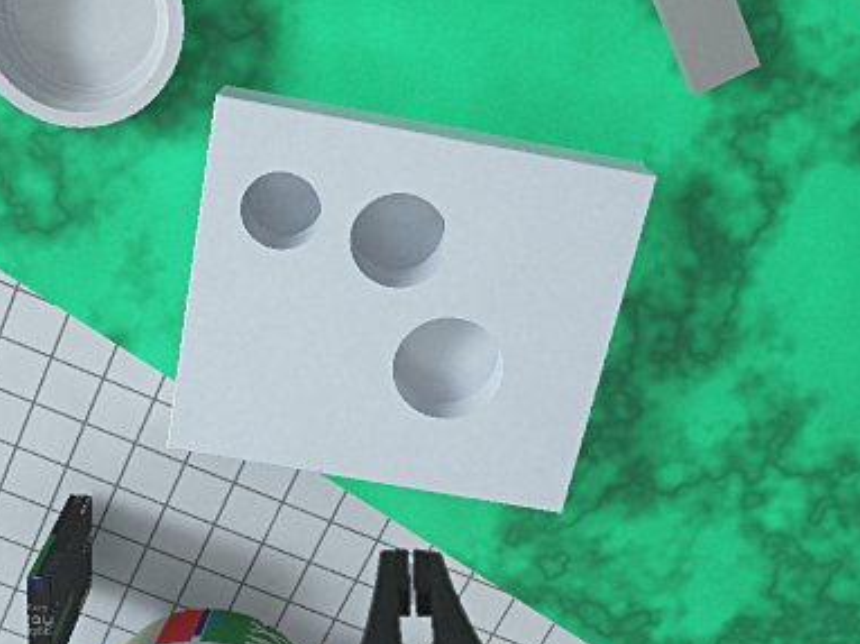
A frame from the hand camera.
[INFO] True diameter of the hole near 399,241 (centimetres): 3.2
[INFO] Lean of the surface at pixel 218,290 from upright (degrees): 90
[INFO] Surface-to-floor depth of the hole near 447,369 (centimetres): 1.3
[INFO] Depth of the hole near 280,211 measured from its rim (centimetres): 1.7
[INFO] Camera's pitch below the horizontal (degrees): 68
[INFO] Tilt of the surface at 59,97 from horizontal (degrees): 67
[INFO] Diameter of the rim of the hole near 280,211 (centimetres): 2.6
